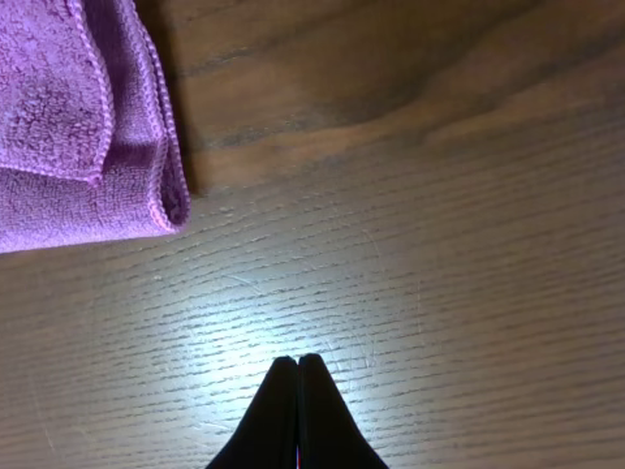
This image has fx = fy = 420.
Pixel <39, 112> lies at roughly 14 cm from the camera.
Of pixel <607, 336> and pixel <8, 57>, the lower depth value goes to pixel <8, 57>.
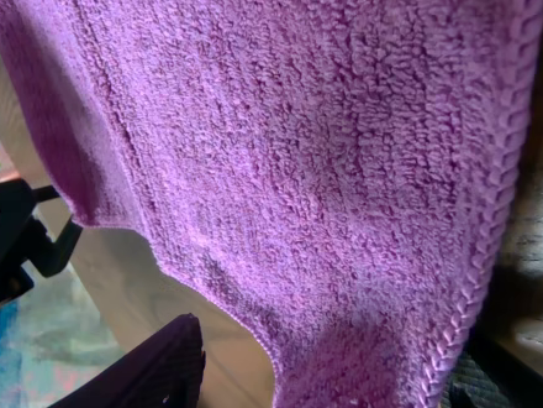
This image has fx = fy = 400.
Pixel <188, 153> lies at roughly 15 cm from the camera.
Of pixel <356, 127> and pixel <103, 236>, the lower depth value goes to pixel <356, 127>.
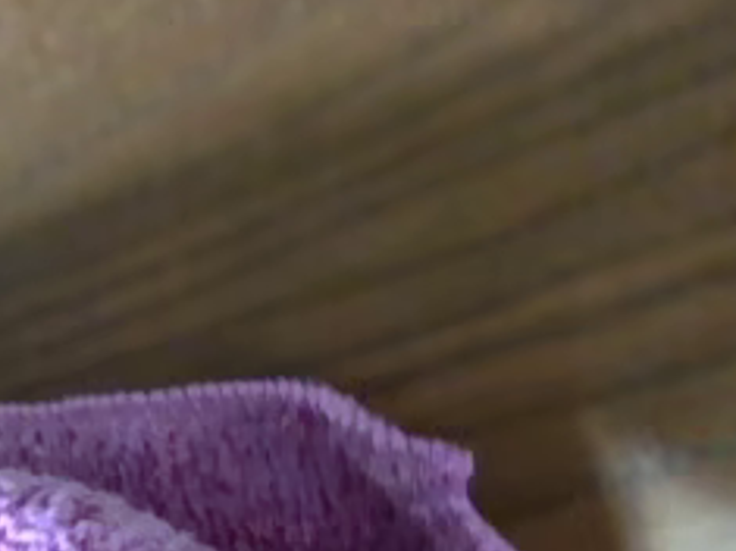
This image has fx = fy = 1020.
Pixel <599, 217> lies at roughly 12 cm from the camera.
